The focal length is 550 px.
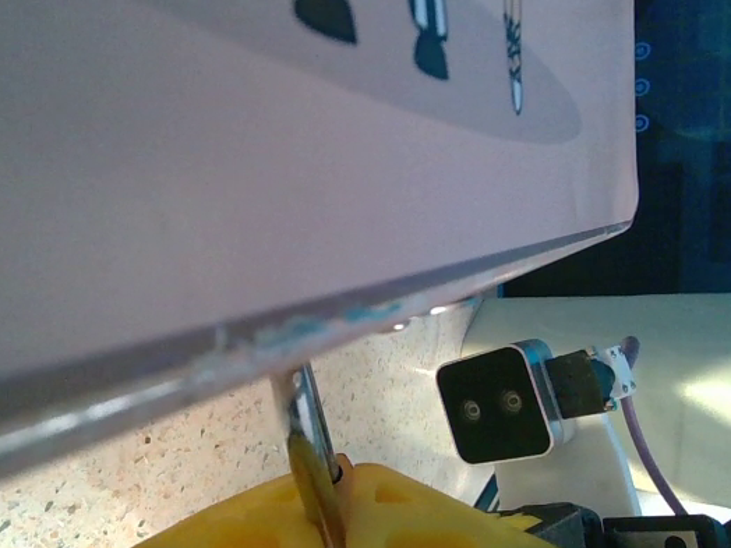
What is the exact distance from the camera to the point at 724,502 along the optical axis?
37.2 cm

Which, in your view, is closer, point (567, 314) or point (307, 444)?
point (307, 444)

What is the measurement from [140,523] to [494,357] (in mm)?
134

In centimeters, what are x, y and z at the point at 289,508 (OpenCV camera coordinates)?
(-1.0, 3.2, 7.2)

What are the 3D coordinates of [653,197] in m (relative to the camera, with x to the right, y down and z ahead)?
(0.297, -0.079, 0.578)

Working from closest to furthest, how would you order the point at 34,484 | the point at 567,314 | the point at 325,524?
1. the point at 325,524
2. the point at 34,484
3. the point at 567,314

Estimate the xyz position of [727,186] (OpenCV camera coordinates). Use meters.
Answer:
(0.354, -0.086, 0.552)

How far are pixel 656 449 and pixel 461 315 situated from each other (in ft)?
0.543

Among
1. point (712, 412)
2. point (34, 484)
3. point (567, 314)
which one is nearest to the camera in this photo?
point (34, 484)

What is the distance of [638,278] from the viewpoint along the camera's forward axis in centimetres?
58.3

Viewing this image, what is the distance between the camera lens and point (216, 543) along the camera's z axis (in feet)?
0.211

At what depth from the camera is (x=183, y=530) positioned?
0.065 meters

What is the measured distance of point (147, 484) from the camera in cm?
14.1

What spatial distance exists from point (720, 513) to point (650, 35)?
0.460 meters

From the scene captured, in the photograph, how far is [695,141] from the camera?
1.849 ft

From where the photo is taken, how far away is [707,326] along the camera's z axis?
392 mm

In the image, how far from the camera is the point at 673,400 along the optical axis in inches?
14.79

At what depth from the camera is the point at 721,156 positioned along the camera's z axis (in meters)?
0.554

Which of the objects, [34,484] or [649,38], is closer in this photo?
[34,484]

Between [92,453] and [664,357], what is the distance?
375 millimetres

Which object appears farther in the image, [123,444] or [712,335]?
[712,335]

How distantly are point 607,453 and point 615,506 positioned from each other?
19 millimetres

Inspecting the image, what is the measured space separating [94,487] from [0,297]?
102 millimetres
